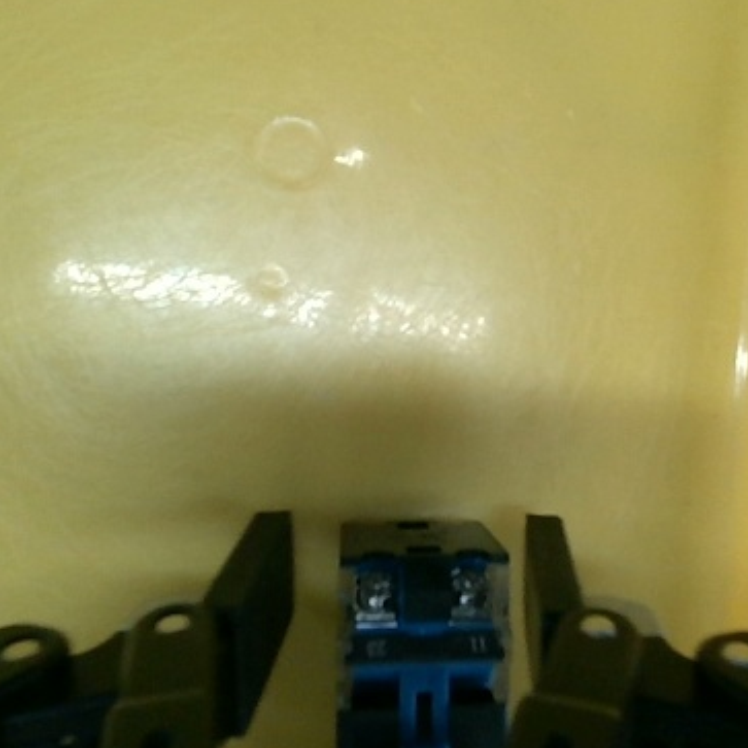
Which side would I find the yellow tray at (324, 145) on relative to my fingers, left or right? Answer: left
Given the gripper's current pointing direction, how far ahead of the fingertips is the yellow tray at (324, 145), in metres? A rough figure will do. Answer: 0.02
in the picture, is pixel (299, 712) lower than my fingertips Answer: yes
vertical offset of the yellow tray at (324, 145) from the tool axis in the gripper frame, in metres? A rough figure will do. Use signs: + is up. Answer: 0.09
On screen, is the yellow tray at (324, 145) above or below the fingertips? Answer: above
